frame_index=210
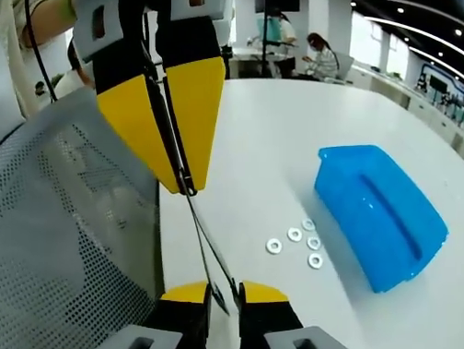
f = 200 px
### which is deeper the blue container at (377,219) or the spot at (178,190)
blue container at (377,219)

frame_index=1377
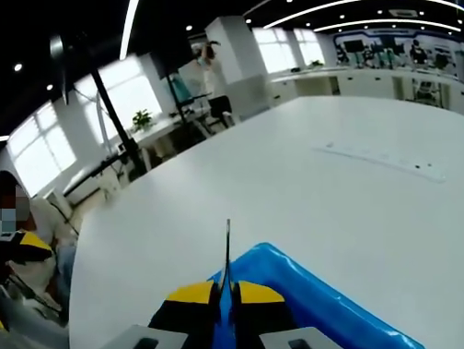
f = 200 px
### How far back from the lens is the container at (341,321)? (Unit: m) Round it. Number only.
0.09

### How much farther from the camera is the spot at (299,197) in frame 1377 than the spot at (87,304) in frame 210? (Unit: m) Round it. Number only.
0.17

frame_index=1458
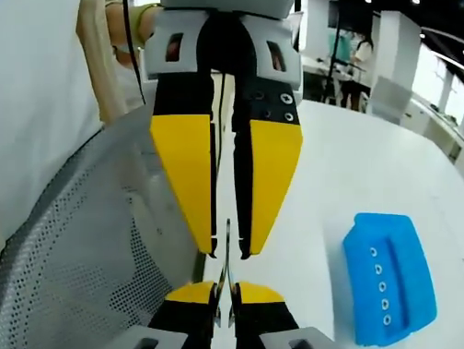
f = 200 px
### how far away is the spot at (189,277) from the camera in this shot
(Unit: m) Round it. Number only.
0.22

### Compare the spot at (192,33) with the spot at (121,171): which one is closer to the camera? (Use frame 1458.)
spot at (192,33)

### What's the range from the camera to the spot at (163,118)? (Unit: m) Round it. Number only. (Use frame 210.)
0.07

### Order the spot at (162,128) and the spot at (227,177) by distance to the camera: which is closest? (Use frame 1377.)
spot at (227,177)

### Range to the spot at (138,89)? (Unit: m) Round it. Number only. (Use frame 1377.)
3.60

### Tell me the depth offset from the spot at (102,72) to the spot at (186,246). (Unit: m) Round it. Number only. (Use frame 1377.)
-2.80

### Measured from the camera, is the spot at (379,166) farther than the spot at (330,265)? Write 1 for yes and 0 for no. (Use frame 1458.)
1

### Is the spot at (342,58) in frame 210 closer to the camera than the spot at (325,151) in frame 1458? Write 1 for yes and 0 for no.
0

